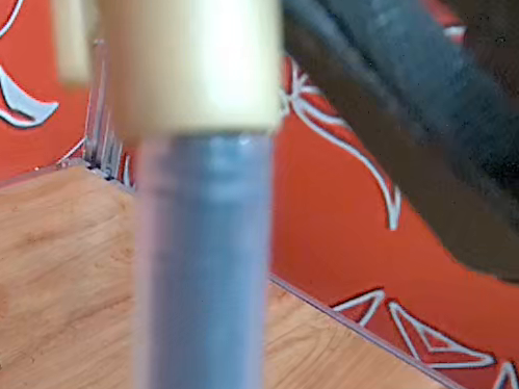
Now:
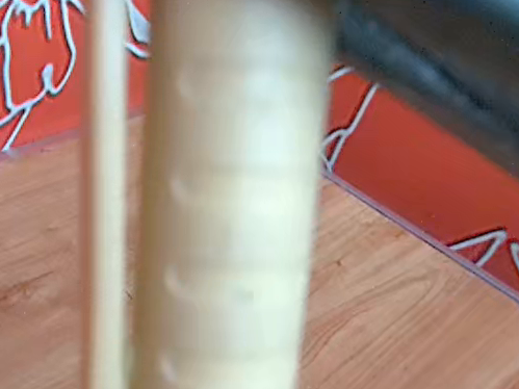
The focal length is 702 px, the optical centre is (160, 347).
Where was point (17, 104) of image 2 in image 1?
out of view
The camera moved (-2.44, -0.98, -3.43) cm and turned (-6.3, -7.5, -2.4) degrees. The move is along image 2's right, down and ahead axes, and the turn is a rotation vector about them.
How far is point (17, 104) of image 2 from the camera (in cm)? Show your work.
In image 1: out of view, so can't triangulate
Estimated depth ≈ 67.7 cm
